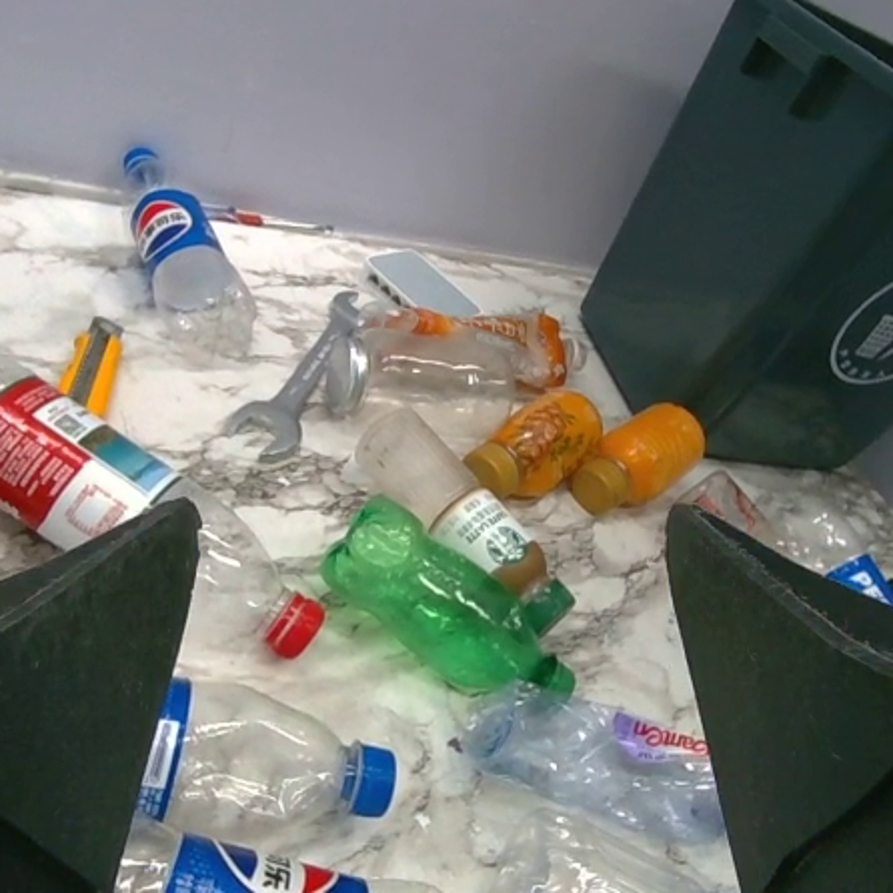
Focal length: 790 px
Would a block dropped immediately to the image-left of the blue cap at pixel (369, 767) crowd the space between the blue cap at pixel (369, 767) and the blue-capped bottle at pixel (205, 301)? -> yes
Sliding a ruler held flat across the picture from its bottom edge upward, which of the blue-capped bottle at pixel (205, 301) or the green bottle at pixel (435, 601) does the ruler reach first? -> the green bottle
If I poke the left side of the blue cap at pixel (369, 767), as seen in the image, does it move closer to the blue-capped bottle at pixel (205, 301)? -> no
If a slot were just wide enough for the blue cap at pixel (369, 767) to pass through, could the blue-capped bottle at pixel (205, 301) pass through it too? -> no
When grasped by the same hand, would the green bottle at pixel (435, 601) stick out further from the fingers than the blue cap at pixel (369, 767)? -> yes
